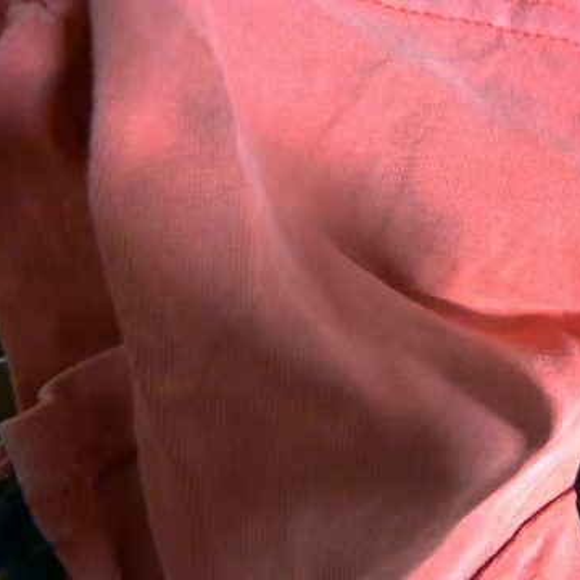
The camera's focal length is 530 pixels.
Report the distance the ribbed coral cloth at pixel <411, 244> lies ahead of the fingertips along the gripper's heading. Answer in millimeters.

Estimated 29 mm.

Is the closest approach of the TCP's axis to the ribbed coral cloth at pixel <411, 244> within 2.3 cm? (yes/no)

no

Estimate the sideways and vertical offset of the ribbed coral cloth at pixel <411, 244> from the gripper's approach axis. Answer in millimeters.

You'd move 16 mm to the right and 34 mm up.

